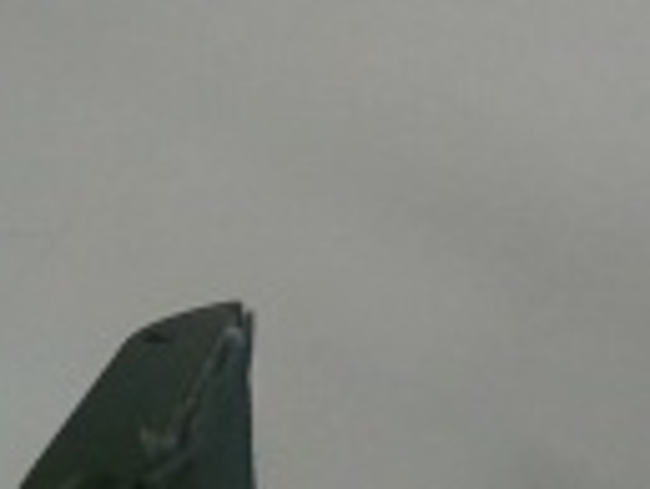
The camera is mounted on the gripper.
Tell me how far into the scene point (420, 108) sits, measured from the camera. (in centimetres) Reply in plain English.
The distance between the lens and point (420, 108) is 17.9 cm.

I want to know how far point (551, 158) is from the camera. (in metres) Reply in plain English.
The distance from the camera to point (551, 158) is 0.169 m.

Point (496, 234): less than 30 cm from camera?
yep

